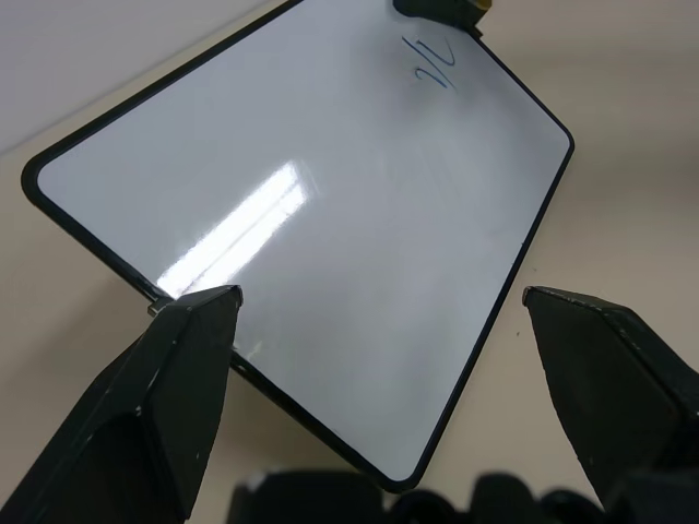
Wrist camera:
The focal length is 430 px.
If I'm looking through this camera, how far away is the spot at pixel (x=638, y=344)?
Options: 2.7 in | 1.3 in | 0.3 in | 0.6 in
2.7 in
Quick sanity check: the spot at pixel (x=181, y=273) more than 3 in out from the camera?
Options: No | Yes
Yes
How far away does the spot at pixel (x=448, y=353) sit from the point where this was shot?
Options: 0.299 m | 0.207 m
0.207 m
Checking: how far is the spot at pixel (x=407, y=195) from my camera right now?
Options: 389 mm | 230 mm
230 mm
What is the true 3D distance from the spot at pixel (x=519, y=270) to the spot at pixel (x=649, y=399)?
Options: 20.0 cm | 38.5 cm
20.0 cm
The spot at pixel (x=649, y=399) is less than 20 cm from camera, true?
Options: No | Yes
Yes
